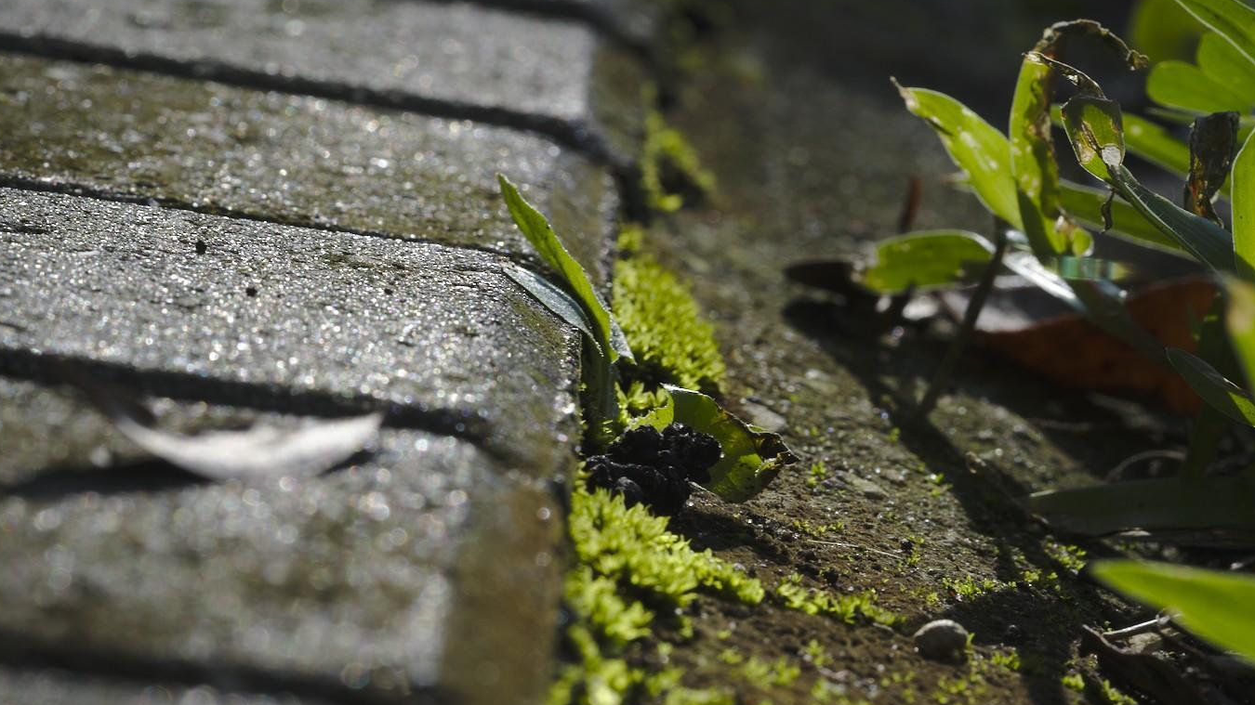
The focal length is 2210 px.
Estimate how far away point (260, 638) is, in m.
0.310
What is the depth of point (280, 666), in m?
0.306
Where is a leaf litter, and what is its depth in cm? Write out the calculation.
Pixel: (236, 445)
Opposite edges: (79, 393), (365, 449)
Size in the image = sqrt((365 - 79)**2 + (449 - 393)**2) = 291 px
Actual size ~ 4.6 cm
Depth = focal length * actual size / size in the image = 2210 * 4.6 / 291 = 34.9 cm
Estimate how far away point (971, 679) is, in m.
0.370
